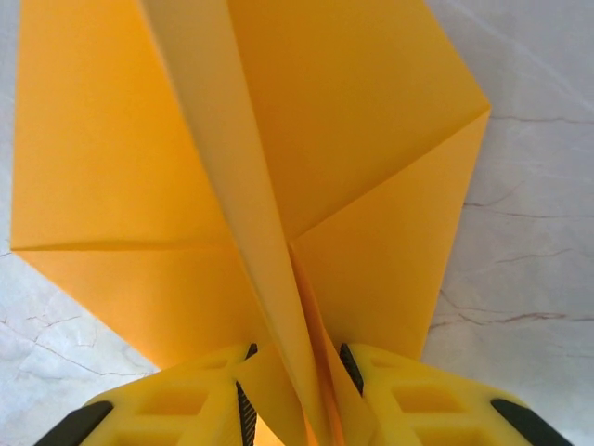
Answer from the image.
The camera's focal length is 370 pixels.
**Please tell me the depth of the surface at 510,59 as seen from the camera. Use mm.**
around 63mm

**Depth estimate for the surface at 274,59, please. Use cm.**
around 7.2cm

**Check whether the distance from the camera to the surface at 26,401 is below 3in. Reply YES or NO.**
NO

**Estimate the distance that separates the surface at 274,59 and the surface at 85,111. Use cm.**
around 4.9cm

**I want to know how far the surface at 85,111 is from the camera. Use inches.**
around 3.4in

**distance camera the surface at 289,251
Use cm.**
around 8.2cm

